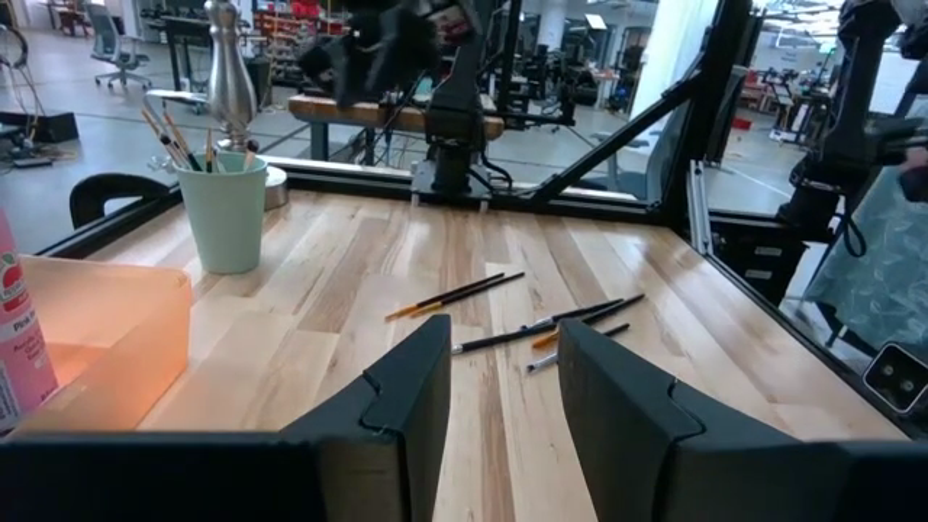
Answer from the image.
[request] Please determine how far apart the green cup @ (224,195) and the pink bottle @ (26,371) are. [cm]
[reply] Around 22 centimeters, point to point.
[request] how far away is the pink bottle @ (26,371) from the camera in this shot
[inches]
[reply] About 10 inches from the camera.
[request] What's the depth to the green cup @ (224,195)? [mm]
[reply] It's roughly 434 millimeters from the lens.
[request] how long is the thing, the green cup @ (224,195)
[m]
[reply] Around 0.12 meters long.
